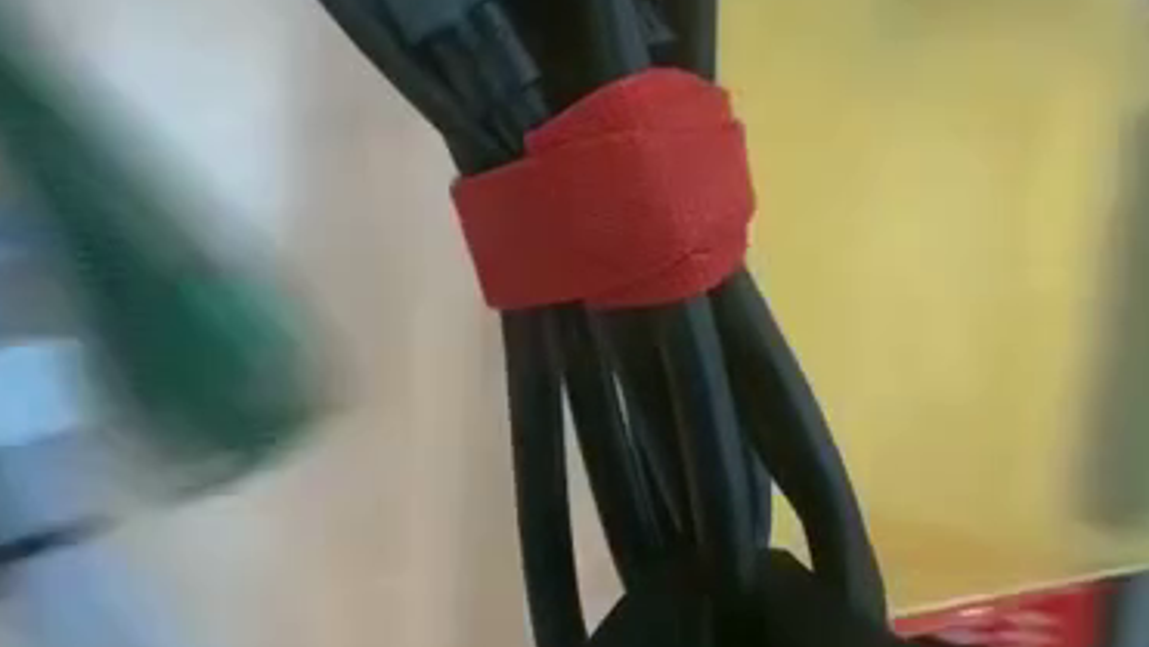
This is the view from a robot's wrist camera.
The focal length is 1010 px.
<question>distance camera the yellow bin
(in cm) Tell me briefly.</question>
<answer>Depth: 38.8 centimetres.</answer>
<question>gripper aperture needed for the red strap (cm)? Tell me briefly.</question>
<answer>I'd say 1.8 centimetres.</answer>
<question>Let me know the length of the red strap. (in cm) Tell me briefly.</question>
<answer>I'd say 2.6 centimetres.</answer>
<question>How far is the red strap from me, looking through this camera (cm)? Tell me briefly.</question>
<answer>About 8.8 centimetres from the camera.</answer>
